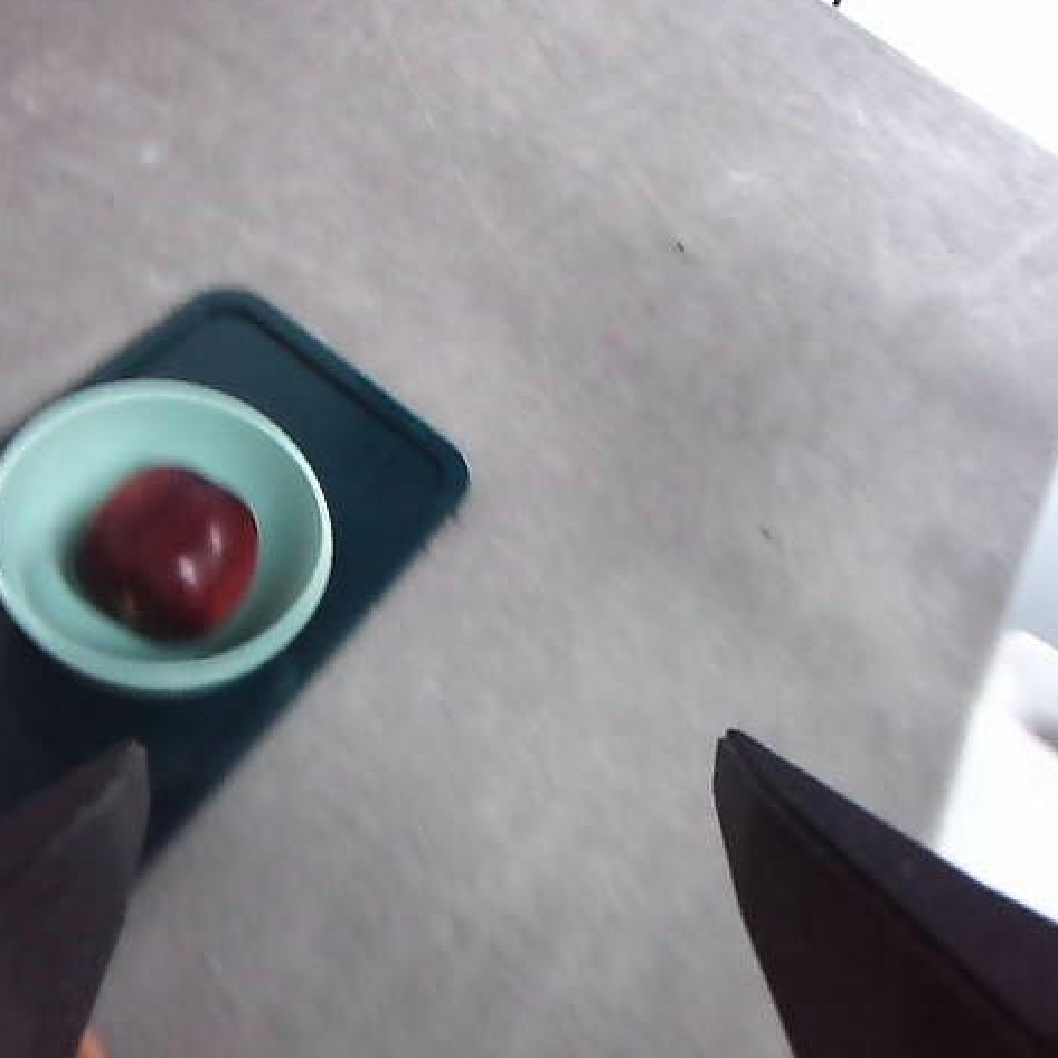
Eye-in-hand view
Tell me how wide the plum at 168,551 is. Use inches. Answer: 2.5 inches
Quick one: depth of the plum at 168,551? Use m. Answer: 0.372 metres
